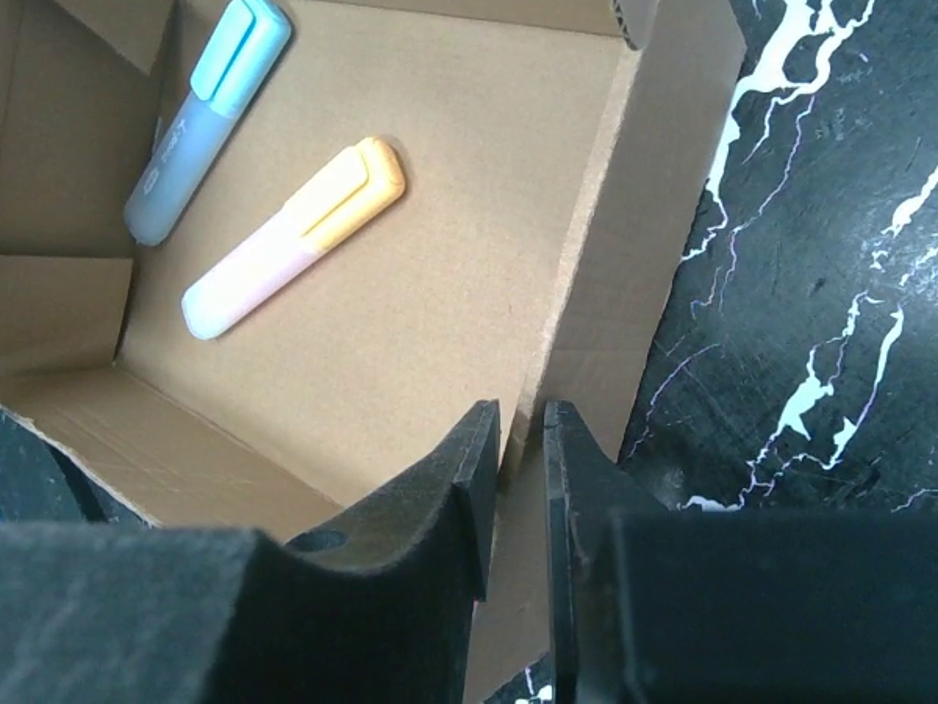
To fit around the pink highlighter at column 352, row 188, the fingers should spread 23 mm.
In reality, the pale blue highlighter at column 252, row 32 is 22 mm wide.
The distance between the camera and the brown corrugated cardboard box at column 537, row 66 comes out to 210 mm.
A string stretched from the brown corrugated cardboard box at column 537, row 66 to the pale blue highlighter at column 252, row 32 would measure 124 mm.
